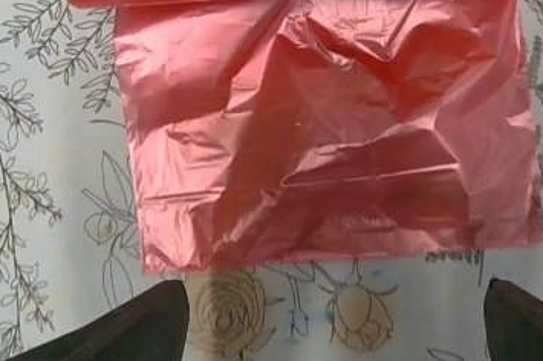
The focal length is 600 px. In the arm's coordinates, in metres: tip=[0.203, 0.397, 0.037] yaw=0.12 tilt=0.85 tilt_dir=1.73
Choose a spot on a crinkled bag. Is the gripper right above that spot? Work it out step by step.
Crinkled bag: at (325, 87)
Going straight down, the gripper lands at: (339, 285)
Gap right in the image ≈ -0.002 m
Gap up in the image ≈ 0.052 m
Image right, in the arm's axes = (cos(yaw), sin(yaw)) = (cos(0.12), sin(0.12)) = (0.993, 0.120)
Image up, in the arm's axes = (-sin(yaw), cos(yaw)) = (-0.120, 0.993)
Move = gap right * image right + gap up * image up = -0.002 * (0.993, 0.120) + 0.052 * (-0.120, 0.993) = (-0.008, 0.051) m
Target = tip + move = (0.203, 0.397) + (-0.008, 0.051) = (0.195, 0.448) m
Length of the move = sqrt((-0.008)^2 + 0.051^2) = 0.052 m
Lined up (within 0.02 m)? 0.052 >= 0.02, so no
